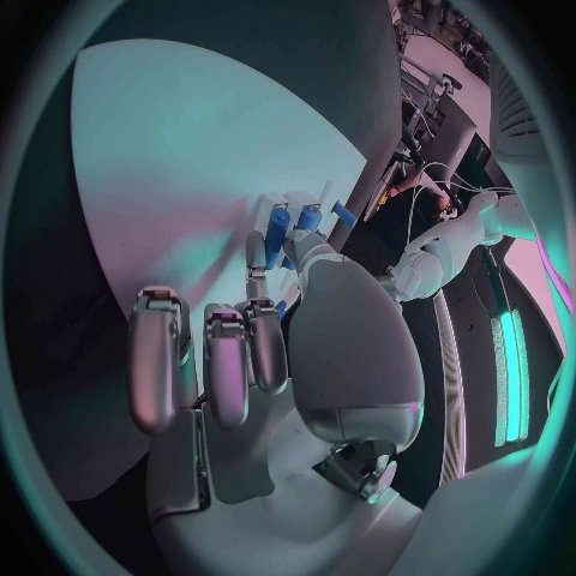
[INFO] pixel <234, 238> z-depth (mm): 119
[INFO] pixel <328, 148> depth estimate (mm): 142
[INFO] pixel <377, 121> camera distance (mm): 194
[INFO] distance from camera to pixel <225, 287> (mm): 147
